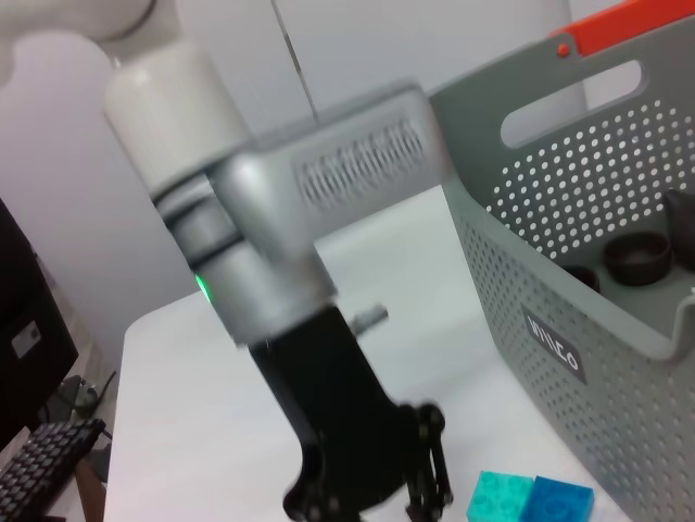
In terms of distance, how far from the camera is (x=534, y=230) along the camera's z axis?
48.4 cm

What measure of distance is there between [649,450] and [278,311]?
0.541 ft

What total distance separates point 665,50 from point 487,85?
0.433 ft

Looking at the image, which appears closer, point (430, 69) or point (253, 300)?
point (253, 300)

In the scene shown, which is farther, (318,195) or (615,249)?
(615,249)

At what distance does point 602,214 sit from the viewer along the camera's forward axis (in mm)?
498

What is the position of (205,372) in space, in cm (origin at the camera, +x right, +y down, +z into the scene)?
(-13.3, 9.8, 59.0)

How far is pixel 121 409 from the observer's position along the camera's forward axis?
58.9 cm

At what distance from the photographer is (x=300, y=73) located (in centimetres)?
75.7

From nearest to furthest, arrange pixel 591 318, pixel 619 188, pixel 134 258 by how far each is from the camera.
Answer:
1. pixel 591 318
2. pixel 619 188
3. pixel 134 258

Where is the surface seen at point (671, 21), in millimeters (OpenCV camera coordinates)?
(212, -162, 444)

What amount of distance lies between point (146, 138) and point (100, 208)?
0.554 meters

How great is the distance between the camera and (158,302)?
87.8cm

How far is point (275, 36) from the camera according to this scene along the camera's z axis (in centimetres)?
73.2

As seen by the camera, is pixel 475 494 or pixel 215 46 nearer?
pixel 475 494

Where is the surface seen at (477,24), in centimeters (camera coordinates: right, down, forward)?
(14.1, -27.4, 76.1)

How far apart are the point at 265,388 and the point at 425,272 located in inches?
7.00

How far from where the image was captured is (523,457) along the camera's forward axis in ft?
1.286

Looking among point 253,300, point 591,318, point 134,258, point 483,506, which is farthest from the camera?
point 134,258

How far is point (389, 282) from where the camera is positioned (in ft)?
1.993

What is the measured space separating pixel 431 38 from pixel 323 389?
56.4cm

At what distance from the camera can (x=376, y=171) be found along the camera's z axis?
0.284 metres

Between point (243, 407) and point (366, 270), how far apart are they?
186 millimetres
